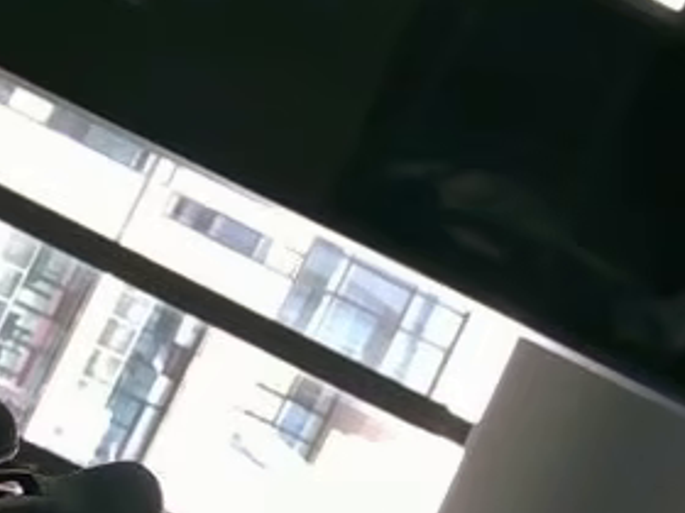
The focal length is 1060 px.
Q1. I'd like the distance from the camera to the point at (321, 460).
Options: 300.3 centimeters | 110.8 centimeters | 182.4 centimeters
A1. 300.3 centimeters

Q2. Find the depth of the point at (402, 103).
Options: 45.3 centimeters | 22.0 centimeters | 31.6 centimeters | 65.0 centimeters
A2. 45.3 centimeters

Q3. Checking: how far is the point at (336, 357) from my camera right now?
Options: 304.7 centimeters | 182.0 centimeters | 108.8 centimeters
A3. 304.7 centimeters

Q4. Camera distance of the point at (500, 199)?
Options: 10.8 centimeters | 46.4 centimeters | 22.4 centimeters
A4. 46.4 centimeters

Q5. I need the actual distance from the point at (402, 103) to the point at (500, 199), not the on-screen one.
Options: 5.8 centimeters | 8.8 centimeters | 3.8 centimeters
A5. 5.8 centimeters

